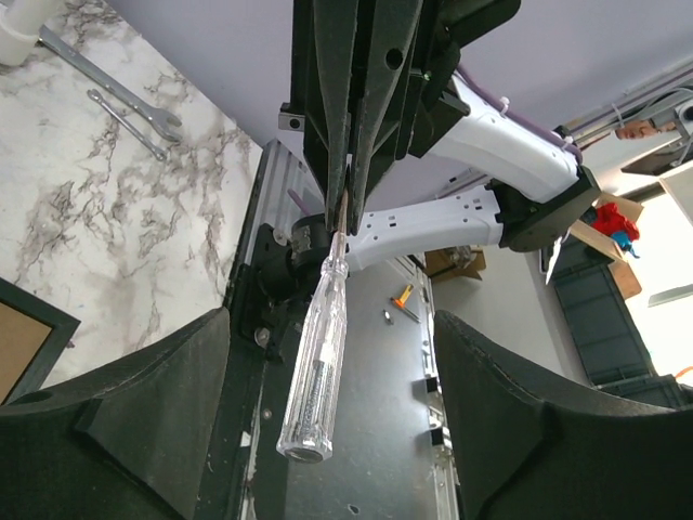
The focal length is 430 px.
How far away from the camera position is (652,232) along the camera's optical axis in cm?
252.1

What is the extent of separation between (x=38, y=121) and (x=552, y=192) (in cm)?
53.9

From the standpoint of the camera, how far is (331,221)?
0.621 feet

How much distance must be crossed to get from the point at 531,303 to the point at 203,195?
231.9cm

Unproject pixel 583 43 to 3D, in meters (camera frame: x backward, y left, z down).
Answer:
(-0.642, -0.356, -0.338)

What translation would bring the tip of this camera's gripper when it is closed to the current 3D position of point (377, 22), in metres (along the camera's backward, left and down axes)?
(-0.038, -0.019, -0.127)

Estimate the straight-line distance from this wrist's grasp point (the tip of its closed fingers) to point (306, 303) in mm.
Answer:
487

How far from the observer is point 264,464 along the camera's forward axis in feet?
1.602

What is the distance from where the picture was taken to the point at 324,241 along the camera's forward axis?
523 millimetres

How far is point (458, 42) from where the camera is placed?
0.296 metres

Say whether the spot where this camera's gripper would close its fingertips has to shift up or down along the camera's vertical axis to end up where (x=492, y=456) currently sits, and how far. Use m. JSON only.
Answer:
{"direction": "down", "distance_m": 0.020}

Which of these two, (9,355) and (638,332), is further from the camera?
(638,332)

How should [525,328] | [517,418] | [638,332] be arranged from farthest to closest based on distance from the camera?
[525,328] > [638,332] > [517,418]

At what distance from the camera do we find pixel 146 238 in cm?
48.0

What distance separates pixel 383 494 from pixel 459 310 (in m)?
2.223

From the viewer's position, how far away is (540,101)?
716 mm

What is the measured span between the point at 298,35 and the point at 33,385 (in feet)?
1.069

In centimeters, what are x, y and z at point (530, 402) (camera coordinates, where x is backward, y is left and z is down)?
(-6.9, -3.0, 2.3)

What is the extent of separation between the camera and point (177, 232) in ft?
1.704

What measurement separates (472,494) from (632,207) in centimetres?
308.7

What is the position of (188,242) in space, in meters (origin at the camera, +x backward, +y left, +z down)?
(-0.530, 0.202, -0.029)

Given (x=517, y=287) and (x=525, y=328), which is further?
(x=517, y=287)

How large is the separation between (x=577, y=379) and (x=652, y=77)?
1.829m

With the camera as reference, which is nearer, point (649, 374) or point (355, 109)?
point (355, 109)

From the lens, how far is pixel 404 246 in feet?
1.726

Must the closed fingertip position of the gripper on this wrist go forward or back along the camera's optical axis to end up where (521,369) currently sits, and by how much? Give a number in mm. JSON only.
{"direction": "back", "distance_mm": 60}

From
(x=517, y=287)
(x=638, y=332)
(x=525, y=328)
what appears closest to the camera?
(x=638, y=332)
